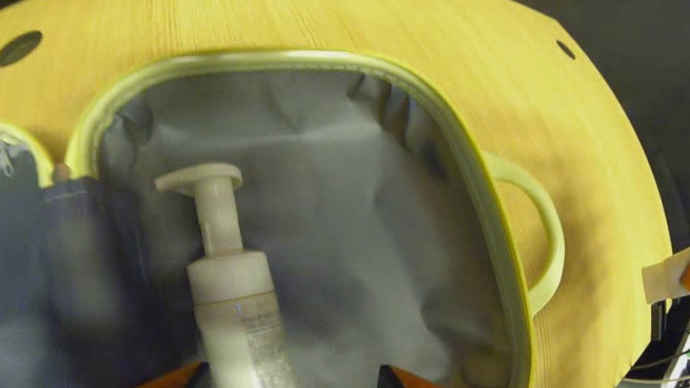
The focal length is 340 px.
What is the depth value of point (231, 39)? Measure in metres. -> around 0.281 metres
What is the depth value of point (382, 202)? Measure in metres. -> around 0.236 metres
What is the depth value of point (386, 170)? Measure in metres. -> around 0.241 metres
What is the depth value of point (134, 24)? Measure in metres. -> around 0.253 metres
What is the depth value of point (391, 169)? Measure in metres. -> around 0.241 metres
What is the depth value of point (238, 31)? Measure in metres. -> around 0.288 metres
